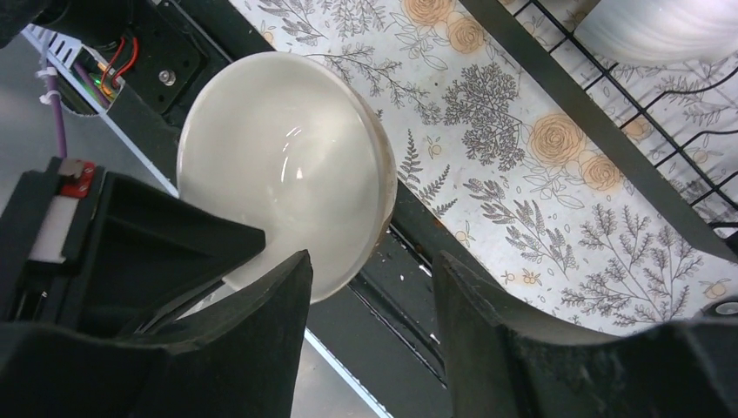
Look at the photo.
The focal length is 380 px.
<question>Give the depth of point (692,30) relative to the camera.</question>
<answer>about 17.8 centimetres</answer>
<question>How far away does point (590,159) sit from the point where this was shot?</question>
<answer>about 28.2 centimetres</answer>
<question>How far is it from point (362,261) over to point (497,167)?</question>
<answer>about 18.1 centimetres</answer>
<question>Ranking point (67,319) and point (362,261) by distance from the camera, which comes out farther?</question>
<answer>point (362,261)</answer>
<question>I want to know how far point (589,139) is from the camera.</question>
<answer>about 28.0 centimetres</answer>
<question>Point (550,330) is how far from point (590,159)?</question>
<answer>about 25.5 centimetres</answer>
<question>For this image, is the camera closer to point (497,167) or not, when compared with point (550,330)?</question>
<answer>no</answer>
